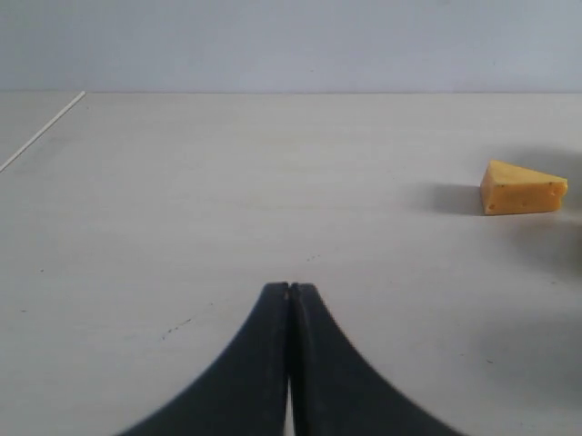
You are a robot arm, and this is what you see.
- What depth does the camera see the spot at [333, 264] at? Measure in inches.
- 14.5 inches
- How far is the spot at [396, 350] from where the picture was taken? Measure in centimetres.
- 29.9 centimetres
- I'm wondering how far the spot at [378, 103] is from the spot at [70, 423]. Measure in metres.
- 0.508 metres
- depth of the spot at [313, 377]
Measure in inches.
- 2.9 inches
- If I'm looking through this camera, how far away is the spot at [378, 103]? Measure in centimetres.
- 62.0 centimetres
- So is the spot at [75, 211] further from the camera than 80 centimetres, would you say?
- no
